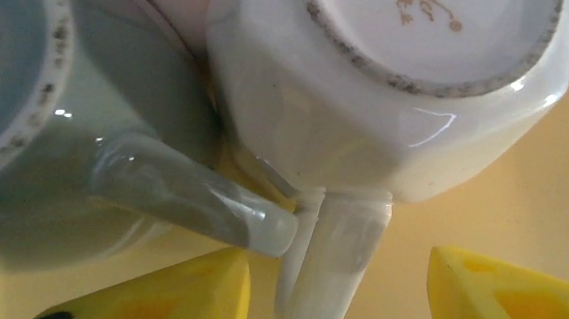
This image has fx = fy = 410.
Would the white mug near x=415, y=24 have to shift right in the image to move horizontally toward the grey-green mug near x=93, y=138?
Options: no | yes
no
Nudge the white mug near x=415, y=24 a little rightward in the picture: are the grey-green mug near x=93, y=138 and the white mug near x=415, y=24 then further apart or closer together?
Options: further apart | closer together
further apart
